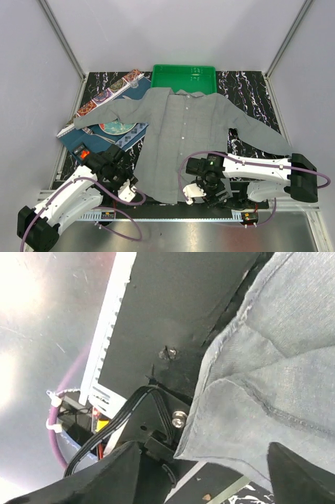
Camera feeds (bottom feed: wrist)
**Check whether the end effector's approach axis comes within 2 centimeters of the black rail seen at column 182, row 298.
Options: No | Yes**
No

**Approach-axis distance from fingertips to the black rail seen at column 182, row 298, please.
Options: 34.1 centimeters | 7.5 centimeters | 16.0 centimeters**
7.5 centimeters

